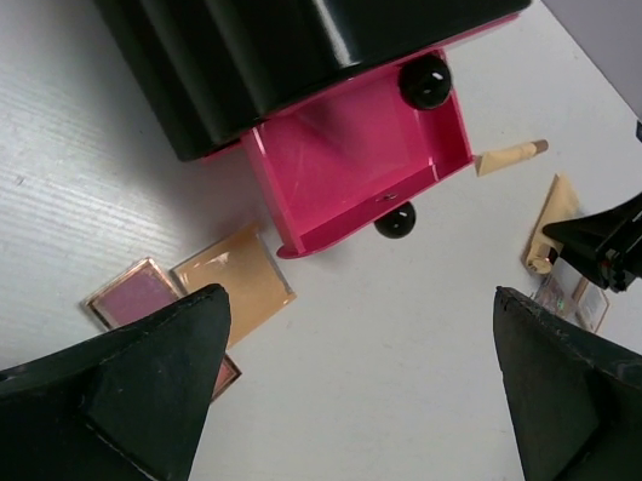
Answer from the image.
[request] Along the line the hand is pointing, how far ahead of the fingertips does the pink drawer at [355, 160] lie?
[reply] 165mm
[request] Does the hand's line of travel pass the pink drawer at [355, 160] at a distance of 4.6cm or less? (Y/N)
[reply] N
